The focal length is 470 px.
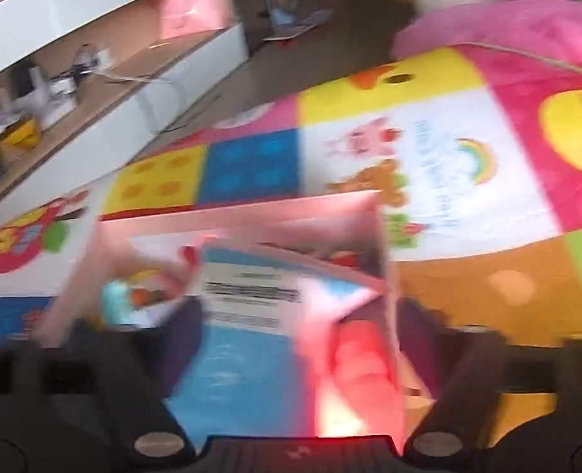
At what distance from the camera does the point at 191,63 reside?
76.22 inches

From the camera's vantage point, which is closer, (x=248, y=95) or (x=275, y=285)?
(x=275, y=285)

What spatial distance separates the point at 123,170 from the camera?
490 millimetres

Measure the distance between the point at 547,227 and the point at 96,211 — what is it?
40.6 cm

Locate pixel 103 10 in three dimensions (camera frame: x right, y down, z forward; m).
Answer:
(-0.685, -0.801, 1.470)

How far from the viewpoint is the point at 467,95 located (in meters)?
0.433

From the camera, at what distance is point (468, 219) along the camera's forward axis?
35.3 cm

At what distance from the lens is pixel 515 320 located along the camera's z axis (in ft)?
0.910

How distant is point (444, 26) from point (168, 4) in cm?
174.5

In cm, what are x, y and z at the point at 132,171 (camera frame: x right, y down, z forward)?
(-17.0, -6.8, 48.2)

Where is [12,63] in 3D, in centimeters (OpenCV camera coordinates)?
(-85.1, -50.6, 118.5)

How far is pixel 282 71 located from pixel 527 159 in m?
1.925

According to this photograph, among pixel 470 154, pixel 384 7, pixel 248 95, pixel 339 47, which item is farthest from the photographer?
pixel 384 7

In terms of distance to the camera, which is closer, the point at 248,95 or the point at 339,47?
the point at 248,95

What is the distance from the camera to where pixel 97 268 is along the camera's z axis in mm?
295

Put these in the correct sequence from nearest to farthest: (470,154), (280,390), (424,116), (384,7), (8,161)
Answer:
(280,390)
(470,154)
(424,116)
(8,161)
(384,7)

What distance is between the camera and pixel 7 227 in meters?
0.460

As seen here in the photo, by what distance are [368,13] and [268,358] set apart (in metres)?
2.883

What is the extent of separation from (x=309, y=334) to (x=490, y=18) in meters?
0.612

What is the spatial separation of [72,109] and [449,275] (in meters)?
1.650

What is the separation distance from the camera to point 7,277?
394 mm

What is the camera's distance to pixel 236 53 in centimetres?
225.9

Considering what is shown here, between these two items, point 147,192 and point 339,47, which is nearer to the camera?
point 147,192
